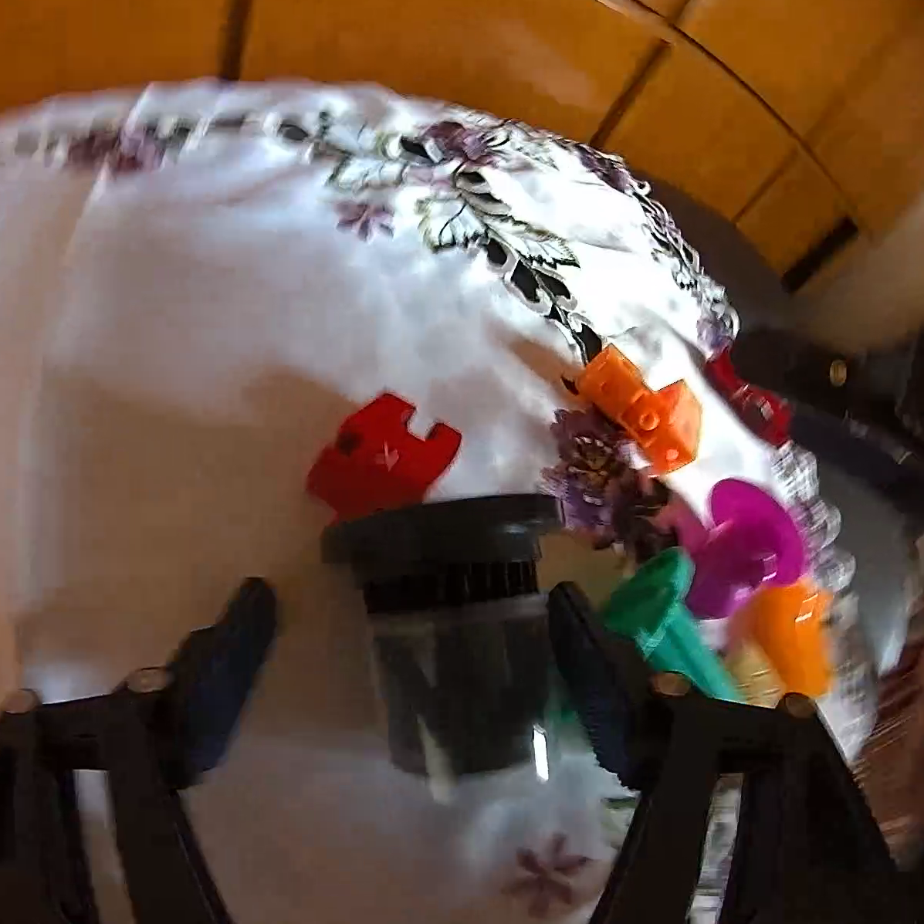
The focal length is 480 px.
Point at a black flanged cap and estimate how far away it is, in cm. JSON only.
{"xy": [458, 553], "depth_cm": 9.8}
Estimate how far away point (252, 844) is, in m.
0.085
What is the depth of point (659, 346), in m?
0.226
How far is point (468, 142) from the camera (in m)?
0.259
